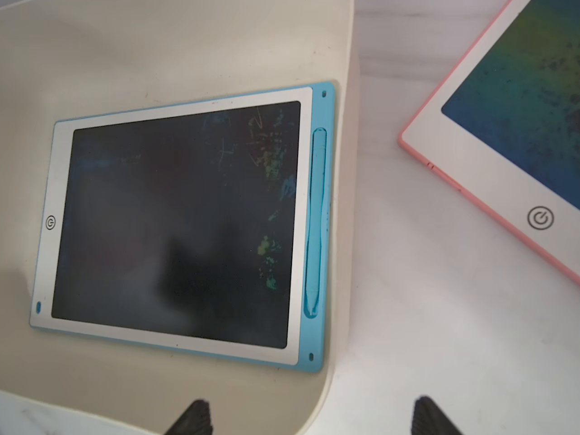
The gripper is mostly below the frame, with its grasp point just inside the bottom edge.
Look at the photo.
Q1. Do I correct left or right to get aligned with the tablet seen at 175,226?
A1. left

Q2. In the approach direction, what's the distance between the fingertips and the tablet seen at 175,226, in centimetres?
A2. around 16 centimetres

